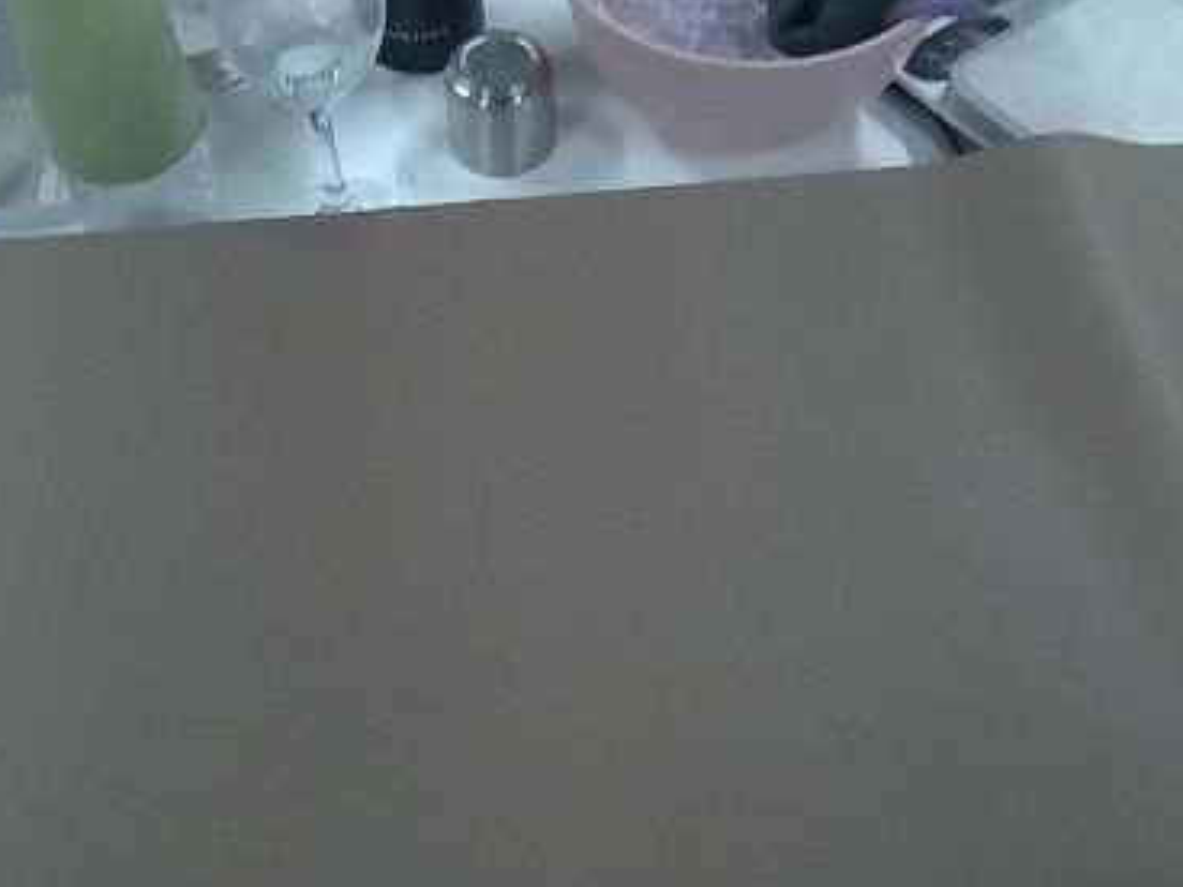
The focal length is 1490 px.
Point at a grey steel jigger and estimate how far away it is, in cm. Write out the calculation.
Position in the image: (503, 81)
Edge pixels: (499, 33), (499, 175)
Size in the image = 175 - 33 = 142 px
Physical size: about 7.0 cm
Depth = focal length * physical size / size in the image = 1490 * 7.0 / 142 = 73.5 cm
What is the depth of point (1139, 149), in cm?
63.2
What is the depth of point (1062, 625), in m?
0.515
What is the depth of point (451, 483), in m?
0.558
